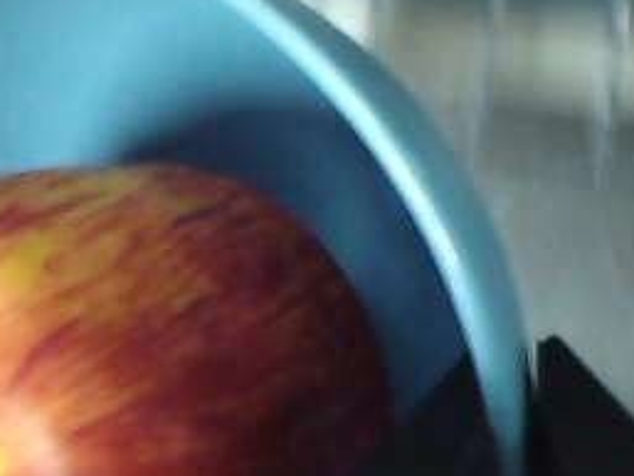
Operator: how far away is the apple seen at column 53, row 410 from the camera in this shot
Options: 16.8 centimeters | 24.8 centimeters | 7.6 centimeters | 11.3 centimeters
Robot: 11.3 centimeters
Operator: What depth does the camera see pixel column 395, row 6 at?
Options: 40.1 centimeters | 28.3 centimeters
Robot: 28.3 centimeters
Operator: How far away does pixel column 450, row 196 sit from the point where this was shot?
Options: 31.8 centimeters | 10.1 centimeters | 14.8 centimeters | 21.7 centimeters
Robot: 10.1 centimeters
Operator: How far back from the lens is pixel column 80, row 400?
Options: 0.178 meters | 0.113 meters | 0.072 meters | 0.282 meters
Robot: 0.113 meters
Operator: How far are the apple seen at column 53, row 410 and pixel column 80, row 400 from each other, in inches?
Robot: 0.1 inches
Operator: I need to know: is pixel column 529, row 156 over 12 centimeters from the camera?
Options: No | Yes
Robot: Yes
